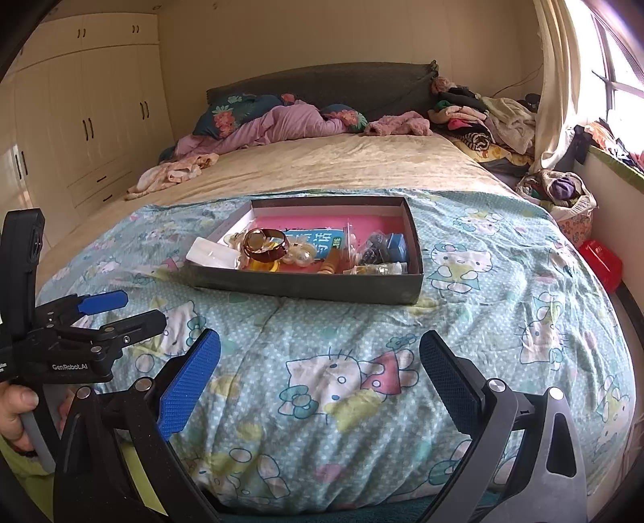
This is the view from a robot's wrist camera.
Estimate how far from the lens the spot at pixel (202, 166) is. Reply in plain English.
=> It's roughly 45.6 inches from the lens.
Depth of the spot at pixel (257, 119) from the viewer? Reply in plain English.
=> Its depth is about 55.0 inches.
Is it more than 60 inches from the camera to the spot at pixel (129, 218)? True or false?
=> False.
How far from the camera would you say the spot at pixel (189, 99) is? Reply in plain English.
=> 79.9 inches, roughly.
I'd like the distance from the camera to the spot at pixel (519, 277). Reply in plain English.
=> Close to 10.2 inches.
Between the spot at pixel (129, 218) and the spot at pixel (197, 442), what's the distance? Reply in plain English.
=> Roughly 28.8 inches.
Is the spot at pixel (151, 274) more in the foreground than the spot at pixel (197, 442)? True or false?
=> False.
